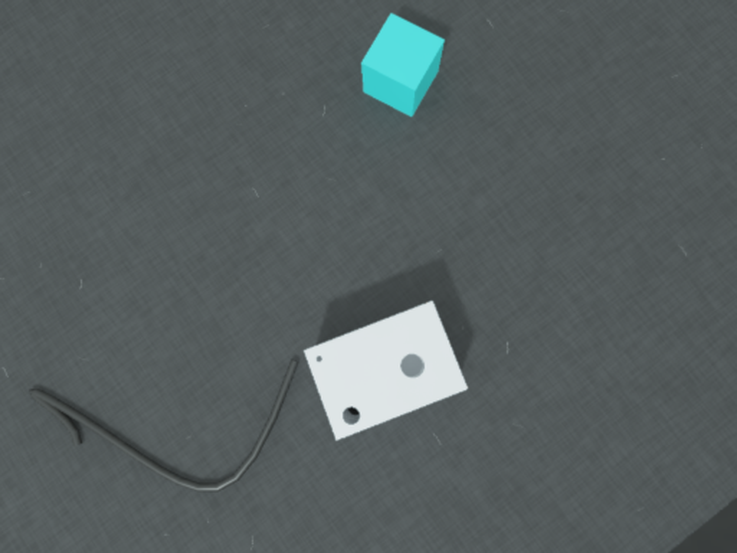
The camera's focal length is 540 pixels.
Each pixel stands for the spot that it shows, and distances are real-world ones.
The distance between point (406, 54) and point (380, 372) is 239 mm.
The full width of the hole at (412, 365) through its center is 17 mm.
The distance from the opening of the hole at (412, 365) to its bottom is 24 mm.
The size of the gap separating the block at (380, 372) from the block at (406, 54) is 160 mm.
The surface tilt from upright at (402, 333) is 90°.
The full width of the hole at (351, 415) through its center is 12 mm.
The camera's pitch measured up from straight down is 8°.
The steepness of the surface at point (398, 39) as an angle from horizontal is 0°.
